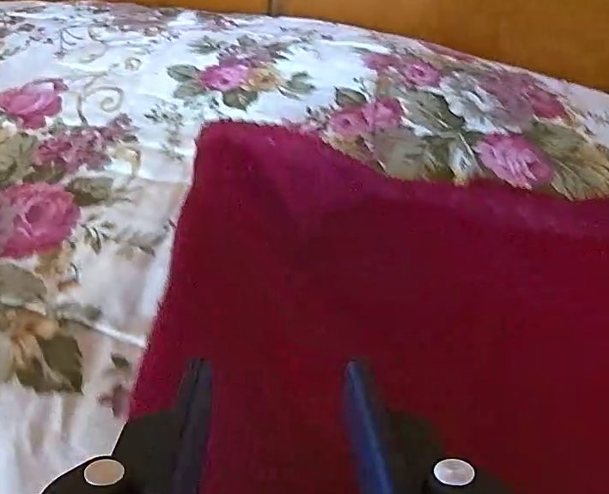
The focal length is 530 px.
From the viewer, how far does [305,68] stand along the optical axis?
374 mm

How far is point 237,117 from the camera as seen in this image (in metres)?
0.326

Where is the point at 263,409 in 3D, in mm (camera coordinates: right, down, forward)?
(-13, 53, 167)

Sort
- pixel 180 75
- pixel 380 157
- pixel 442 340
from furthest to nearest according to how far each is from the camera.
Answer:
1. pixel 180 75
2. pixel 380 157
3. pixel 442 340

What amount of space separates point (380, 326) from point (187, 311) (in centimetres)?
7.0

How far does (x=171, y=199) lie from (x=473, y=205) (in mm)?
150

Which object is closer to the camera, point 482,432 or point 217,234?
point 482,432

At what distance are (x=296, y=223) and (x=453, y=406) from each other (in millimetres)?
97

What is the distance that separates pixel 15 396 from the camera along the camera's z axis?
0.570 ft

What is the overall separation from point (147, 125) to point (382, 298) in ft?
0.637

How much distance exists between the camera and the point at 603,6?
1.505 feet

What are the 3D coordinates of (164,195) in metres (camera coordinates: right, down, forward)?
(-0.072, -0.026, 0.268)

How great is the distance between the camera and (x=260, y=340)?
0.183 metres

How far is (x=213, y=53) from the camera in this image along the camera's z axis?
0.382 meters

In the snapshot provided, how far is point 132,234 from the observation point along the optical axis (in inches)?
9.70

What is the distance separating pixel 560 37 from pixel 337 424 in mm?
509

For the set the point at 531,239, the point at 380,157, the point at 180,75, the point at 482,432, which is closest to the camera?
the point at 482,432

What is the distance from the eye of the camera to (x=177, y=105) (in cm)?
33.0

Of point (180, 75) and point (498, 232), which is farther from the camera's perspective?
point (180, 75)

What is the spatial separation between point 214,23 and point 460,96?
0.231m

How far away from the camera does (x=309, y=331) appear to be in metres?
0.188

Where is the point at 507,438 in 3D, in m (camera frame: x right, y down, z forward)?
(0.068, 0.064, 0.161)
